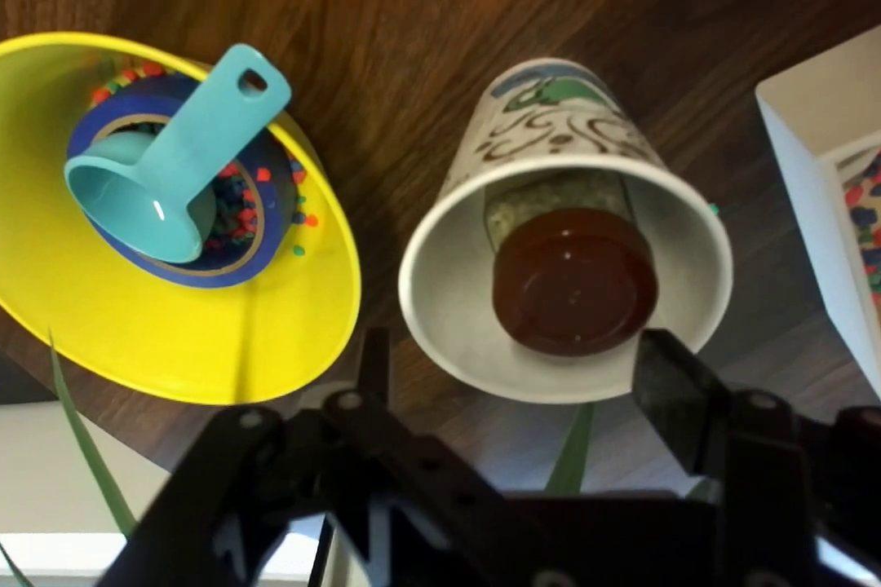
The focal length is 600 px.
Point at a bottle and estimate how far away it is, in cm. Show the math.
Pixel: (573, 274)
Edges: (493, 270), (651, 254)
Size in the image = sqrt((651 - 493)**2 + (270 - 254)**2) = 159 px
Physical size ~ 4.1 cm
Depth = focal length * physical size / size in the image = 600 * 4.1 / 159 = 15.5 cm
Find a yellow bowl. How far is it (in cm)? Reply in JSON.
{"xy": [229, 345], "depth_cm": 30.7}
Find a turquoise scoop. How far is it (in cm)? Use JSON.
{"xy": [139, 178], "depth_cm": 22.6}
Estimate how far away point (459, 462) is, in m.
0.094
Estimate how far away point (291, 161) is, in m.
0.269
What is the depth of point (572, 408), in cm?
35.9
